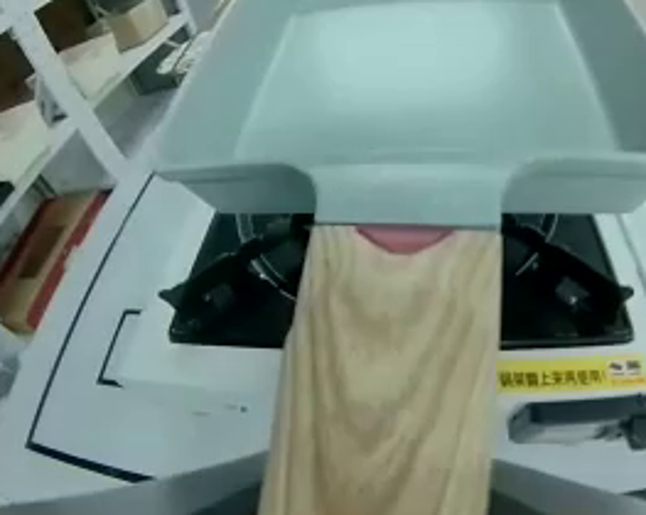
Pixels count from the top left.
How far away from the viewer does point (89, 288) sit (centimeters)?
I'd estimate 33.8 cm.
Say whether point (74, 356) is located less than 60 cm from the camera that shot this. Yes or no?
Yes.
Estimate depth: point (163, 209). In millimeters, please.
Depth: 380 mm.
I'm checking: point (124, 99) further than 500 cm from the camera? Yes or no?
No.
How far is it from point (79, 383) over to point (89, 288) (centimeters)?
Approximately 10.1 cm.
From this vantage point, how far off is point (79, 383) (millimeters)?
Point (79, 383) sits about 274 mm away.
